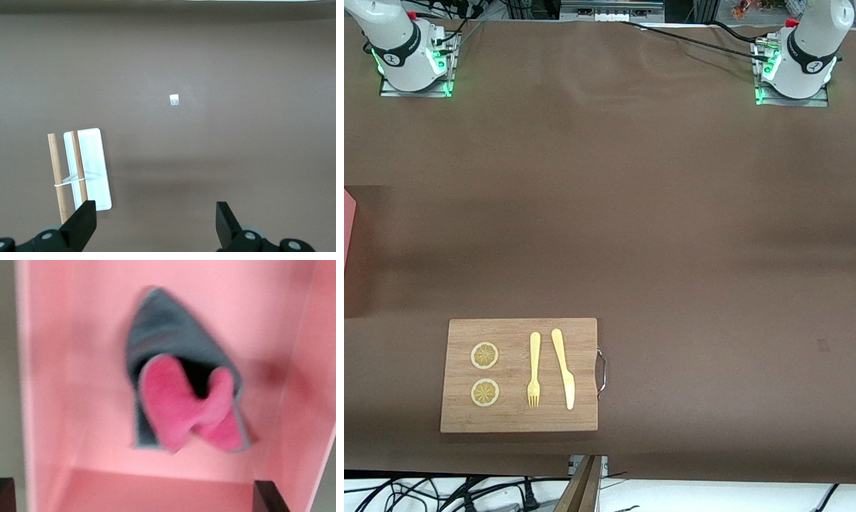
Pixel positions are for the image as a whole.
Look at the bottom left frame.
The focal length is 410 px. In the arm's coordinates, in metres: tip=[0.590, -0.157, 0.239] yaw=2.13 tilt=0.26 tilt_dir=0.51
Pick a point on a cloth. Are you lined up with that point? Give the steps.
Cloth: at (184, 393)
Where the gripper would land: (153, 320)
Gap right in the picture ≈ 0.025 m
Gap up in the picture ≈ -0.045 m
Picture right, in the arm's axes = (cos(yaw), sin(yaw)) = (cos(2.13), sin(2.13)) = (-0.531, 0.848)
Picture up, in the arm's axes = (-sin(yaw), cos(yaw)) = (-0.848, -0.531)
Move = gap right × picture right + gap up × picture up = 0.025 × (-0.531, 0.848) + (-0.045) × (-0.848, -0.531) = (0.025, 0.045) m
Goal = tip + move = (0.590, -0.157) + (0.025, 0.045) = (0.615, -0.112) m
Distance to move = √(0.025² + 0.045²) = 0.051 m
Lined up (within 0.02 m)? 0.051 ≥ 0.02, so no
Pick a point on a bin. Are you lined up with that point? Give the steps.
Bin: at (42, 351)
Where the gripper would land: (153, 320)
Gap right in the picture ≈ -0.087 m
Gap up in the picture ≈ -0.008 m
Picture right, in the arm's axes = (cos(yaw), sin(yaw)) = (cos(2.13), sin(2.13)) = (-0.531, 0.848)
Picture up, in the arm's axes = (-sin(yaw), cos(yaw)) = (-0.848, -0.531)
Move = gap right × picture right + gap up × picture up = -0.087 × (-0.531, 0.848) + (-0.008) × (-0.848, -0.531) = (0.053, -0.070) m
Goal = tip + move = (0.590, -0.157) + (0.053, -0.070) = (0.643, -0.227) m
Distance to move = √(0.053² + (-0.070)²) = 0.088 m
Lined up (within 0.02 m)? 0.088 ≥ 0.02, so no
